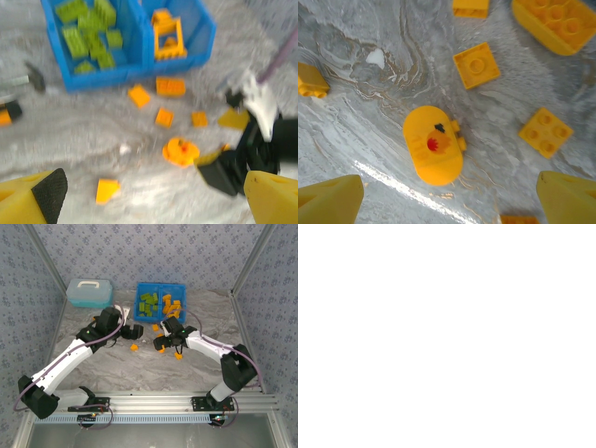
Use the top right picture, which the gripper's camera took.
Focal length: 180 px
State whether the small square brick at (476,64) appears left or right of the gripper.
right

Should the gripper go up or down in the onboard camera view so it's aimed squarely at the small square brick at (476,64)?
up

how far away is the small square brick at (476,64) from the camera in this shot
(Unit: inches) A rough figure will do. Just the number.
6

